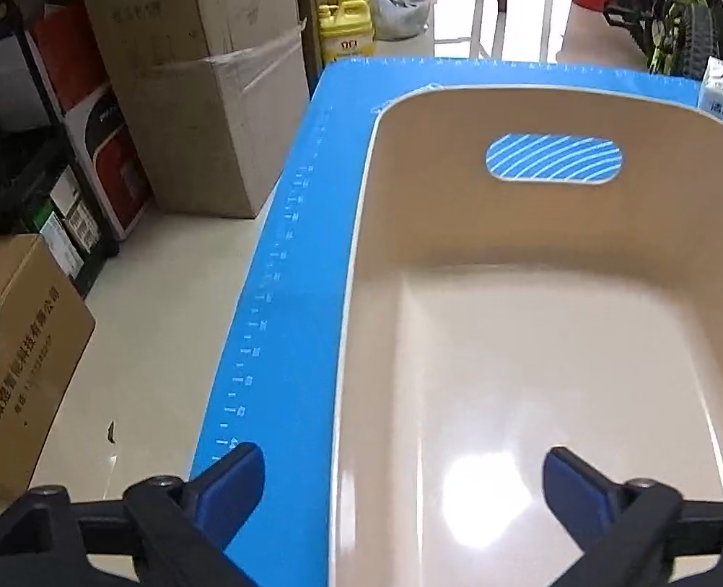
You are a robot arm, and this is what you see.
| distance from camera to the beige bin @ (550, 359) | 28.3 cm. |
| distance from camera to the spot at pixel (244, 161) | 101.1 cm. |
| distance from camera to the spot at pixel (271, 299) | 33.5 cm. |
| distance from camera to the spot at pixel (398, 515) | 22.8 cm. |
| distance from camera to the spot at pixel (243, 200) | 106.4 cm. |
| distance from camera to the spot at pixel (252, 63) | 94.7 cm. |
